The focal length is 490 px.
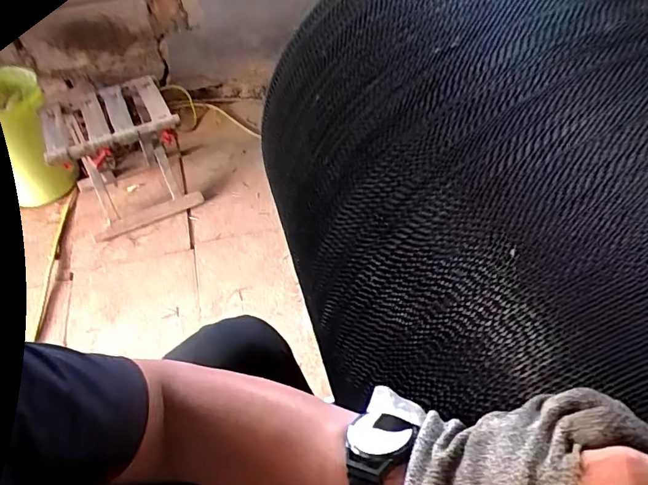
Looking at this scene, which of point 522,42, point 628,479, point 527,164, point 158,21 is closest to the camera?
point 628,479

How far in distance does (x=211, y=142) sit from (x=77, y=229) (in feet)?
1.508

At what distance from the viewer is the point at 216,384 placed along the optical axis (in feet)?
1.258

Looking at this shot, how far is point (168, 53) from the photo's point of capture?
1580 mm

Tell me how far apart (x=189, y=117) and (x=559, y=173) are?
1.410 meters

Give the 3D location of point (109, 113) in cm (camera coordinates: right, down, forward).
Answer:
(-53.1, -31.9, 121.6)

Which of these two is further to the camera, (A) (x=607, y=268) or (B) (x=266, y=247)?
(B) (x=266, y=247)

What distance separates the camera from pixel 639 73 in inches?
15.38

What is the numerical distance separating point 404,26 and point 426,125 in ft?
0.462

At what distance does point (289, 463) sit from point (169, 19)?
1.491 meters

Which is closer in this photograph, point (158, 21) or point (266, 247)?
point (266, 247)

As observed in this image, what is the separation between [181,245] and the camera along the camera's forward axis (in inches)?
49.10

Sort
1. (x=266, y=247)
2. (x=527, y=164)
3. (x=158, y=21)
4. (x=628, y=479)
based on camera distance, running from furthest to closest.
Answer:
(x=158, y=21), (x=266, y=247), (x=527, y=164), (x=628, y=479)

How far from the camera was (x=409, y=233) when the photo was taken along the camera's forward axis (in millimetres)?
430

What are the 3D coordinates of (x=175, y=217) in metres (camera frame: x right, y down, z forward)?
(-0.388, -0.067, 1.284)

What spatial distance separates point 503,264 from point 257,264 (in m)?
0.886

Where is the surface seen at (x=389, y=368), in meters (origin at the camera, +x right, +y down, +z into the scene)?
(0.056, 0.108, 0.420)

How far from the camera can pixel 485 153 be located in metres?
0.403

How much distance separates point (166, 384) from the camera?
375 mm

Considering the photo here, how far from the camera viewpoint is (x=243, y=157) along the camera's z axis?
1.416 meters

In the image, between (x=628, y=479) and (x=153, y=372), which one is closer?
(x=628, y=479)

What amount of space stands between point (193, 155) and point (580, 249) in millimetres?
1274

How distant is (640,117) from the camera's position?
1.175ft
